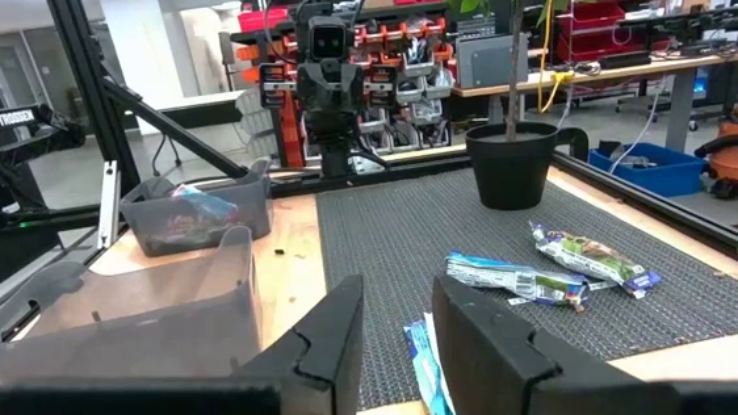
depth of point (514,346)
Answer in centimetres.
6.8cm.

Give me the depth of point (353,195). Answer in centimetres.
74.2cm.

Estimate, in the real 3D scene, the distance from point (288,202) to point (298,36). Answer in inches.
10.9in.

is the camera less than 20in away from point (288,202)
No.

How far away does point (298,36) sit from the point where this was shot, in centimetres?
61.4cm.

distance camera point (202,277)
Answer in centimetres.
46.7cm.

